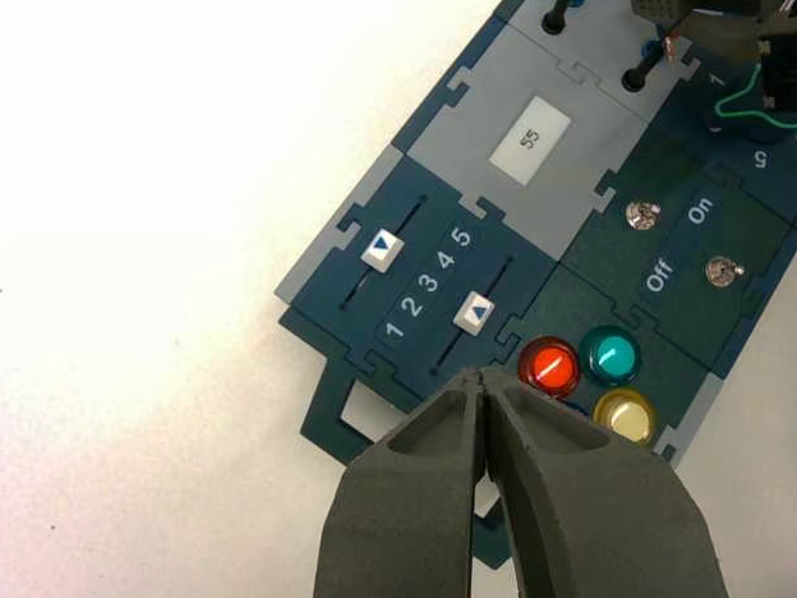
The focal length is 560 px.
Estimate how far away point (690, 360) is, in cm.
29.6
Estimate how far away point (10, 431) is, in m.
0.33
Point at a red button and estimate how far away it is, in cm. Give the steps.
Pixel: (548, 373)
Endpoints: (524, 349), (577, 379)
Size in pixels = √((577 − 524)² + (379 − 349)²) = 61 px
Real size ≈ 3.1 cm
Depth = focal length × real size ÷ size in pixels = 560 × 3.1 ÷ 61 = 28.5 cm
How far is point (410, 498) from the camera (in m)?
0.07
